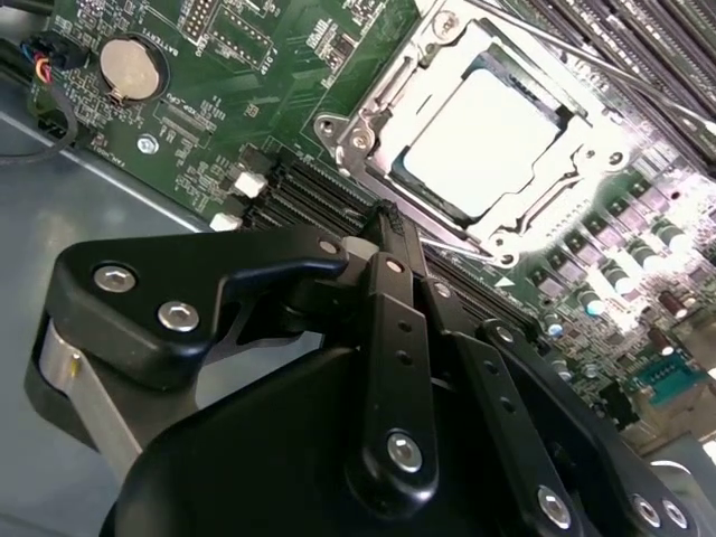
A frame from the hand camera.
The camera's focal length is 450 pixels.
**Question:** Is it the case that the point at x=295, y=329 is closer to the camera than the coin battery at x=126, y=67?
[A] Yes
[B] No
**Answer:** [A]

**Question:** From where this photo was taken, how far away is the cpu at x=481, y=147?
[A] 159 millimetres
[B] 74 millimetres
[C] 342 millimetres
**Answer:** [A]

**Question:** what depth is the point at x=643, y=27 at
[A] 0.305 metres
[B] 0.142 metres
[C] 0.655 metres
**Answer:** [B]

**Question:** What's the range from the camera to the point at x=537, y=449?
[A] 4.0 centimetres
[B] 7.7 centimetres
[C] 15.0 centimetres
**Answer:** [B]

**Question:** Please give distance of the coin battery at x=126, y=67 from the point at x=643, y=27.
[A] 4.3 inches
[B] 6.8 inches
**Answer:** [B]

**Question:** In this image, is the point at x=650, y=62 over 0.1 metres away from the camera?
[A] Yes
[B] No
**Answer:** [A]

